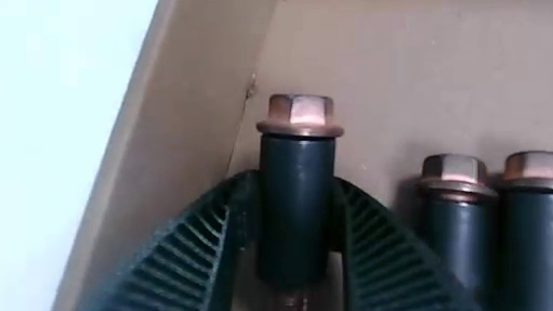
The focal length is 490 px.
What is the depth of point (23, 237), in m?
0.152
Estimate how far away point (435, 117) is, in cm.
17.2
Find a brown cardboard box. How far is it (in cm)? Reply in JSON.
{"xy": [465, 52], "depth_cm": 17.6}
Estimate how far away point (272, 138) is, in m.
0.132
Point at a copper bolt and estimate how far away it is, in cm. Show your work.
Position in the image: (297, 115)
Opposite edges: (299, 135), (301, 95)
Size in the image = sqrt((301 - 299)**2 + (135 - 95)**2) = 40 px
True size ~ 1.1 cm
Depth = focal length * true size / size in the image = 490 * 1.1 / 40 = 13.5 cm
